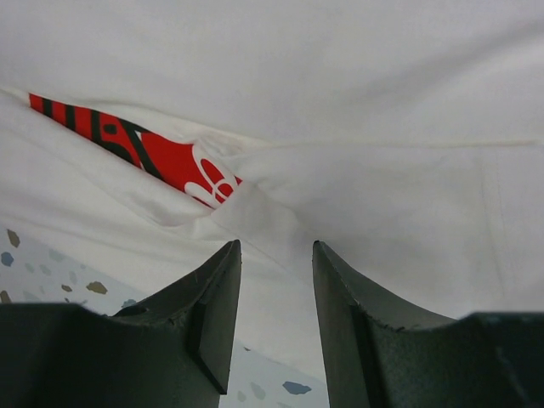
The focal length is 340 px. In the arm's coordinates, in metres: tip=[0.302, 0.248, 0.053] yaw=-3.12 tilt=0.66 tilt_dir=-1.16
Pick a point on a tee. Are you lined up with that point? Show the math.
Tee: pixel (382, 127)
Where the gripper would land if lowered vertically: (298, 219)
Offset right in the picture ≈ 0.042 m
Offset up in the picture ≈ 0.052 m
Picture right, in the arm's axes = (cos(yaw), sin(yaw)) = (cos(-3.12), sin(-3.12)) = (-1.000, -0.022)
Picture up, in the arm's axes = (-sin(yaw), cos(yaw)) = (0.022, -1.000)
Move = offset right × picture right + offset up × picture up = 0.042 × (-1.000, -0.022) + 0.052 × (0.022, -1.000) = (-0.041, -0.053) m
New position = tip + move = (0.302, 0.248) + (-0.041, -0.053) = (0.261, 0.195) m
Distance to move = √((-0.041)² + (-0.053)²) = 0.067 m
Lined up (within 0.02 m)? 0.067 ≥ 0.02, so no
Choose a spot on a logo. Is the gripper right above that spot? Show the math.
Logo: pixel (171, 162)
Where the gripper would land if lowered vertically: (298, 219)
Offset right in the picture ≈ -0.076 m
Offset up in the picture ≈ 0.031 m
Picture right, in the arm's axes = (cos(yaw), sin(yaw)) = (cos(-3.12), sin(-3.12)) = (-1.000, -0.022)
Picture up, in the arm's axes = (-sin(yaw), cos(yaw)) = (0.022, -1.000)
Move = offset right × picture right + offset up × picture up = -0.076 × (-1.000, -0.022) + 0.031 × (0.022, -1.000) = (0.077, -0.029) m
New position = tip + move = (0.302, 0.248) + (0.077, -0.029) = (0.379, 0.219) m
Distance to move = √(0.077² + (-0.029)²) = 0.082 m
Lined up (within 0.02 m)? 0.082 ≥ 0.02, so no
